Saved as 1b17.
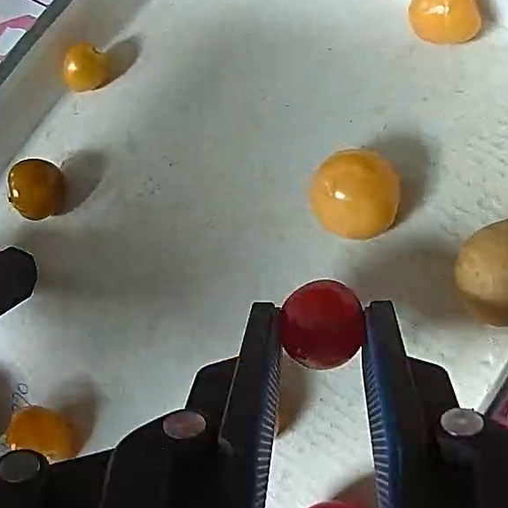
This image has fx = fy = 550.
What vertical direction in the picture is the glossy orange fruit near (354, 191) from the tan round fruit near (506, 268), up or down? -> up
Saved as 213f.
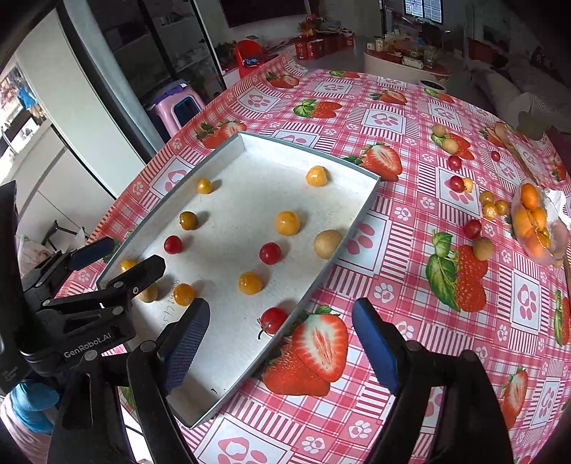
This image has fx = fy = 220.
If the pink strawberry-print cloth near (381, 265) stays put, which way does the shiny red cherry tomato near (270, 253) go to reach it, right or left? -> right
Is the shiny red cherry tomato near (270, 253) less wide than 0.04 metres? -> yes
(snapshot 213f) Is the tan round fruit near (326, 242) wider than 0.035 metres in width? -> no
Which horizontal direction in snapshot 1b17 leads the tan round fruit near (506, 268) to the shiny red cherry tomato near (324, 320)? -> left
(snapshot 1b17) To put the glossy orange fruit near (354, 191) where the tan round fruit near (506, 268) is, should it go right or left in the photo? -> right
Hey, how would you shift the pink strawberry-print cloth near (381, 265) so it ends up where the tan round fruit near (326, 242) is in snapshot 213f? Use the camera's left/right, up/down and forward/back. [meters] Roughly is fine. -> 0.06 metres left, 0.02 metres up, 0.01 metres back
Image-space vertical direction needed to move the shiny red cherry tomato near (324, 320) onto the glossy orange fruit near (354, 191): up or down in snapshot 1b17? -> up
